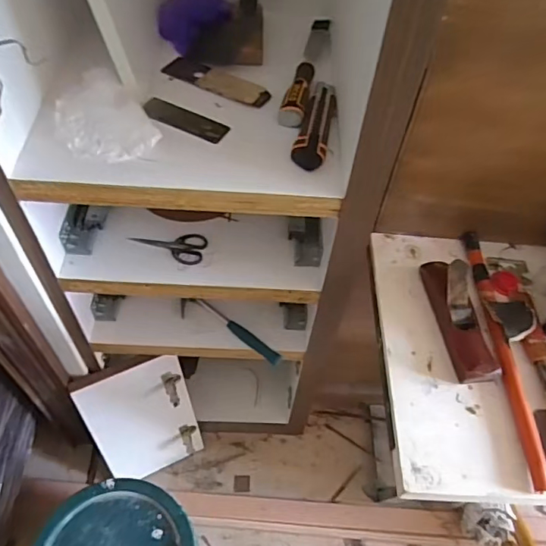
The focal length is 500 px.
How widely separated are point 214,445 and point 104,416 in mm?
342

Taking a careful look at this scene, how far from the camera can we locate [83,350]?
0.97 m

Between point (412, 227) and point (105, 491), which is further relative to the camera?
point (105, 491)

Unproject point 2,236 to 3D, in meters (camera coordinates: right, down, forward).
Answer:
(-0.373, -0.051, 0.691)

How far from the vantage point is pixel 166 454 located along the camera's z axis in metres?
1.26

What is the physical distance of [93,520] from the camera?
94.9 centimetres

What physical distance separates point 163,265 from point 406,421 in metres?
0.45

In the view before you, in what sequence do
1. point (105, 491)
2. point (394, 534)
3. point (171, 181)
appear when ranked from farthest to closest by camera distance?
point (394, 534)
point (105, 491)
point (171, 181)

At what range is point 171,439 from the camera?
1.24 m

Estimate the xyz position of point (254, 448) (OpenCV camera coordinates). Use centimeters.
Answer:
(-5.0, 47.4, 135.0)

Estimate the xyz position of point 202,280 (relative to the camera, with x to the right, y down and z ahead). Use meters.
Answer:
(-0.116, 0.012, 0.825)

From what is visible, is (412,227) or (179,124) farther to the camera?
(412,227)

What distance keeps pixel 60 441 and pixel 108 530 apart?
390 millimetres

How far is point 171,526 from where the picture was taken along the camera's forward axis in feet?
3.11

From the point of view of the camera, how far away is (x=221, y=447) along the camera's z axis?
132.8 cm

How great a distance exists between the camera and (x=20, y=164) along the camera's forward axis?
63.3 centimetres

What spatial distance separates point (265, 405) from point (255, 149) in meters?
0.83

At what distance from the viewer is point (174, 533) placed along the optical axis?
941 millimetres

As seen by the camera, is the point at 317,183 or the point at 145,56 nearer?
the point at 317,183

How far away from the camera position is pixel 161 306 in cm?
101.1

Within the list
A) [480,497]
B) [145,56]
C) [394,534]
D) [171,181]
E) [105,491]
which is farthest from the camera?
[394,534]

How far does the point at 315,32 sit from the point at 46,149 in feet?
1.58

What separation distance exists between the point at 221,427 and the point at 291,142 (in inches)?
35.84
